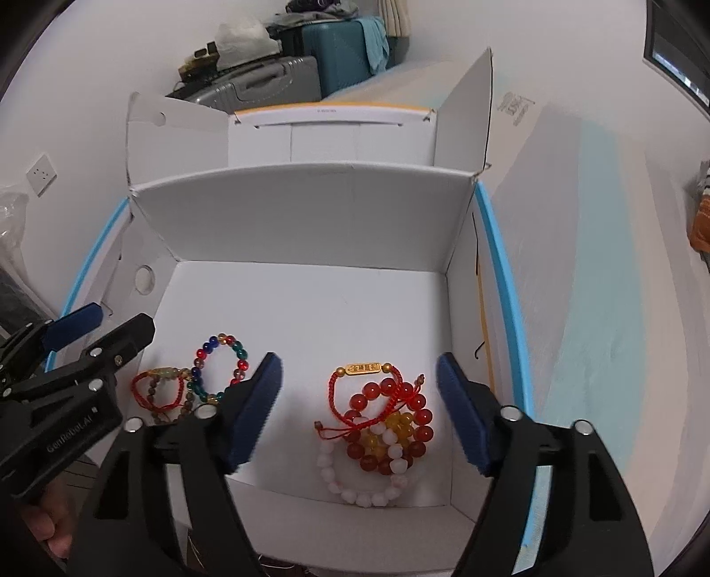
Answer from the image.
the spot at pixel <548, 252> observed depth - 11.8 inches
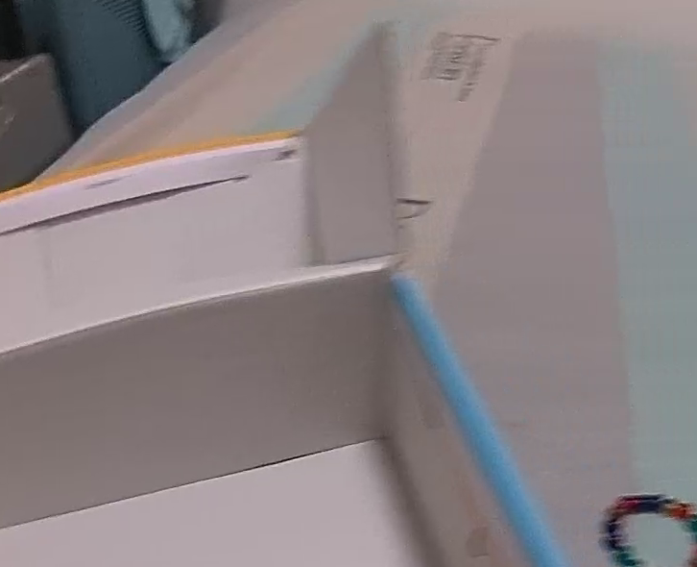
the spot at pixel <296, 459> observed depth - 12.6 inches
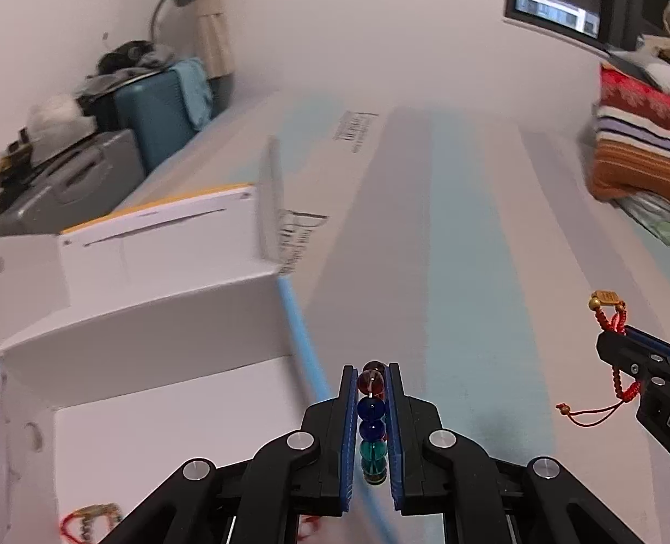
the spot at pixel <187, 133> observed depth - 38.5 inches
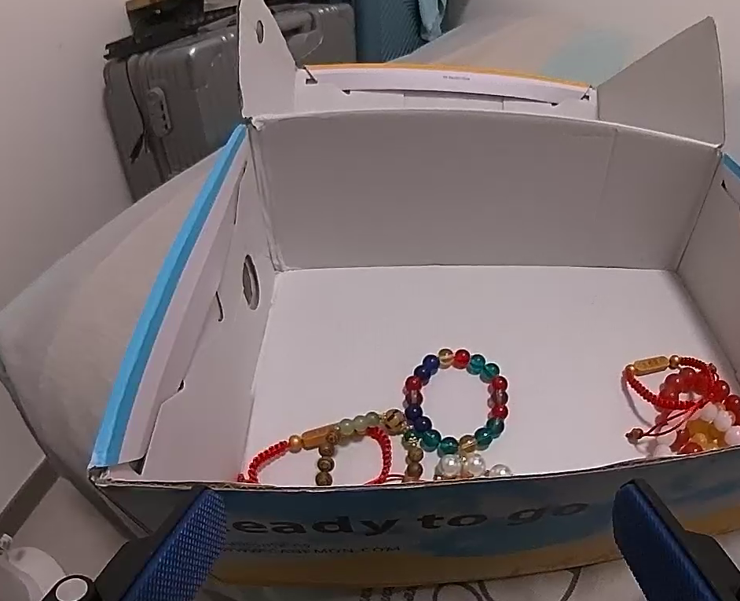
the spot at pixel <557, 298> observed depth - 12.8 inches
